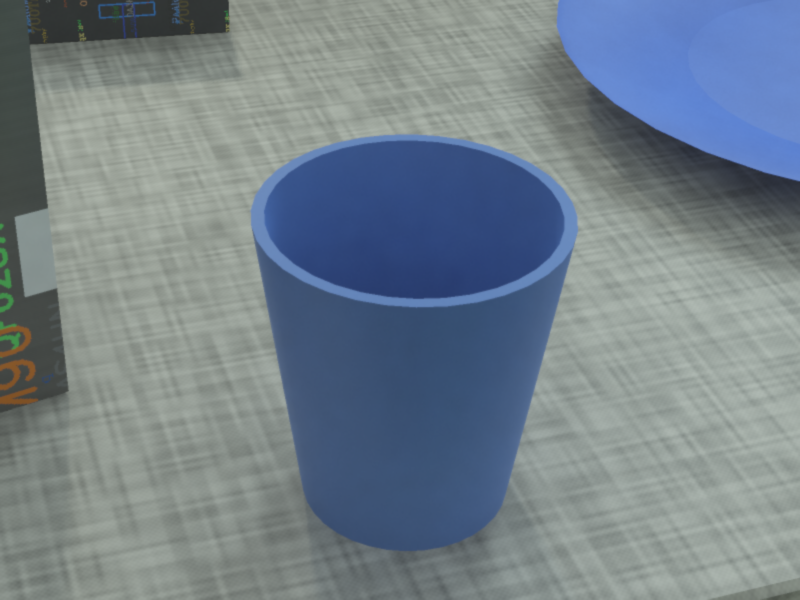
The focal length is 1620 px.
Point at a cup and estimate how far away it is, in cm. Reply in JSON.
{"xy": [407, 369], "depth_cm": 34.5}
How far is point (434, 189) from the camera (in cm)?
39.6
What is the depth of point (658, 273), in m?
0.489
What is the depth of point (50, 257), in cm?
40.8
